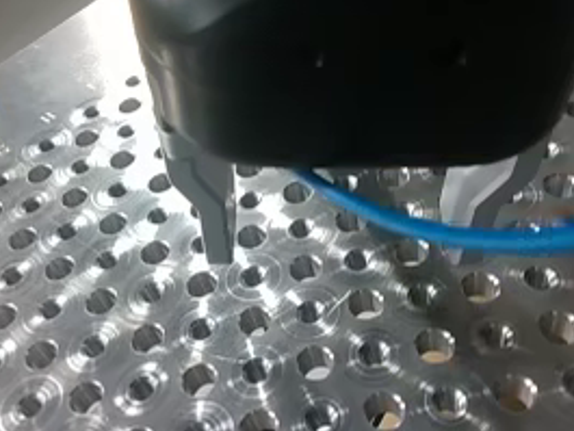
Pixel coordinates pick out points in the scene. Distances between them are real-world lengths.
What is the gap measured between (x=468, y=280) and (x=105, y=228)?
10.7 centimetres

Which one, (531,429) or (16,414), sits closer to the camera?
(531,429)

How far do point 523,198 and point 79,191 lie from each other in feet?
0.442

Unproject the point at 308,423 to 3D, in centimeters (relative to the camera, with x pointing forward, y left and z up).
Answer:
(14.8, -0.5, -4.7)

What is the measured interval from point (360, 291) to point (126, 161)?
95 millimetres

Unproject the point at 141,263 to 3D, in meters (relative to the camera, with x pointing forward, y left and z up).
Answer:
(0.187, 0.041, -0.014)

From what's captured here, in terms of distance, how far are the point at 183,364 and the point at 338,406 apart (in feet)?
0.134

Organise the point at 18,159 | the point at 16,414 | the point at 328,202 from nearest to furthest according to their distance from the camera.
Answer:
the point at 16,414
the point at 328,202
the point at 18,159

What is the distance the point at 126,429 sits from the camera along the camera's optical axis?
154mm

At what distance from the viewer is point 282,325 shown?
16.5 cm

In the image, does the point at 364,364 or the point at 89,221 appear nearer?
the point at 364,364

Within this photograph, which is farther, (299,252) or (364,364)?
(299,252)

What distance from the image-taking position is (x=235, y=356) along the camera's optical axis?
0.162 m

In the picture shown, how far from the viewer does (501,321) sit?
15.5 centimetres

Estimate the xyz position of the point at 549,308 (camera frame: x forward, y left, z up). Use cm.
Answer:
(15.5, -6.2, -2.2)

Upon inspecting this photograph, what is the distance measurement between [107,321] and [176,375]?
0.091ft

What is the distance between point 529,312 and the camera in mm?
155

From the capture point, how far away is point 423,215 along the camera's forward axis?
181 millimetres

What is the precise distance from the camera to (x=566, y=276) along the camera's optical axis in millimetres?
160

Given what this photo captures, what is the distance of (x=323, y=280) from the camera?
6.77 inches

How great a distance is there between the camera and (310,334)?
162 mm

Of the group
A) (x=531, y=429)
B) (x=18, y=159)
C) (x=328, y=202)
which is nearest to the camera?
(x=531, y=429)
